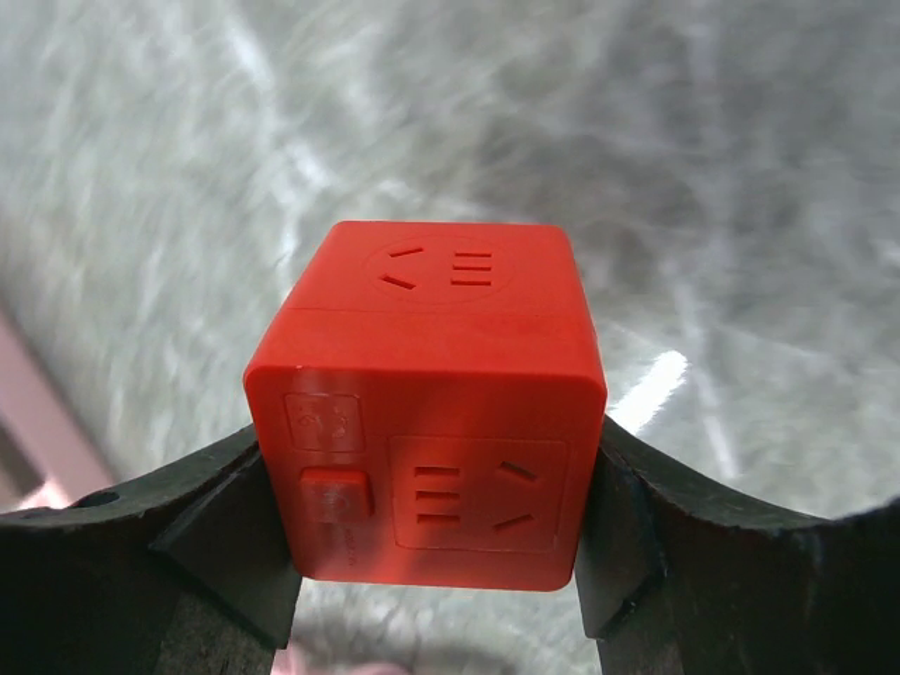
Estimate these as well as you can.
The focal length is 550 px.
Tell me how wide the red cube plug at (423, 380) is. Just about 5.8 centimetres.
